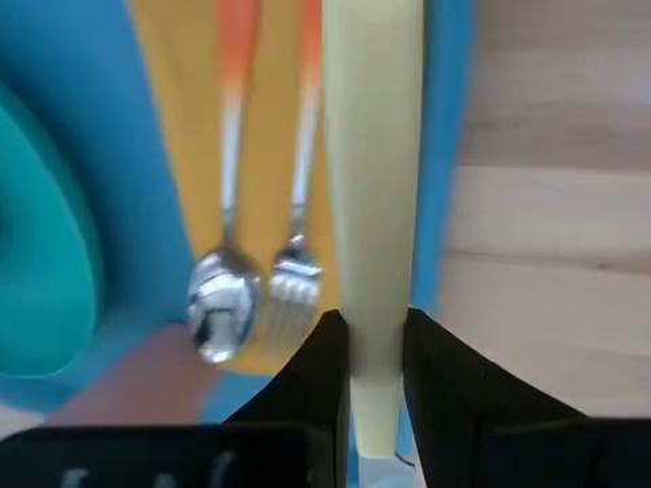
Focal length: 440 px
[request] Is pixel (35, 422) or is pixel (33, 368) the farther one from the camera? Use a full sentence.
[reply] Of pixel (35, 422) and pixel (33, 368), the more remote from the camera is pixel (35, 422).
[request] Pixel (16, 213) — depth? Use a full sentence.
[reply] The z-distance from the camera to pixel (16, 213) is 27.3 cm.
[request] Tell me the distance from the camera to pixel (506, 387). Use a full sentence.
[reply] In this image, the depth of pixel (506, 387) is roughly 6.6 cm.
[request] Compute the depth of pixel (90, 266) in camera coordinates. Use a full sentence.
[reply] In camera coordinates, pixel (90, 266) has a depth of 24.2 cm.
[request] please estimate depth for pixel (129, 71)
Use a full sentence.
[reply] In this image, the depth of pixel (129, 71) is roughly 21.5 cm.
